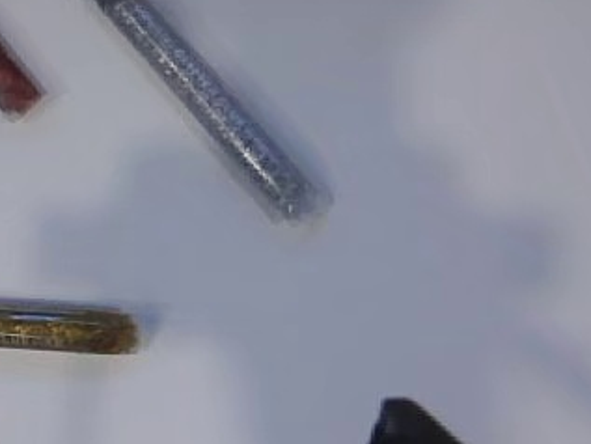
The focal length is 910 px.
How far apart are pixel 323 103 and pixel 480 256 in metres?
0.071

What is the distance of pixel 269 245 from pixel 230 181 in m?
0.025

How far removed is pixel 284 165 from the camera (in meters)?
0.294

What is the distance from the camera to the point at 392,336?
0.298m

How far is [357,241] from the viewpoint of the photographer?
301 mm

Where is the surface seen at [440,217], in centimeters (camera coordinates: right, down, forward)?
(4.6, -0.1, 30.3)

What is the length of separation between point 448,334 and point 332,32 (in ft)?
0.347

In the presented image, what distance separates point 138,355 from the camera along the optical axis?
0.973 ft

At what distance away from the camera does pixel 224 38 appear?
0.310 metres

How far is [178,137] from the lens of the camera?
306 millimetres

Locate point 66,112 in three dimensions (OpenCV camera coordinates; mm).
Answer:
(-78, -37, 307)

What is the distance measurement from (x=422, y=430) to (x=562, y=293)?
0.203m

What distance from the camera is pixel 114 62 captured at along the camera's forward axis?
30.9cm

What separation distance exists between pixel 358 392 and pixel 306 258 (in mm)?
46

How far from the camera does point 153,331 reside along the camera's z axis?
298mm

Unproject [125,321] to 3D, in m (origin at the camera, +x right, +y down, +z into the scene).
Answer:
(-0.054, 0.032, 0.290)

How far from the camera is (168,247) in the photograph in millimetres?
301

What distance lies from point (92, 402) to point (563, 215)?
163mm
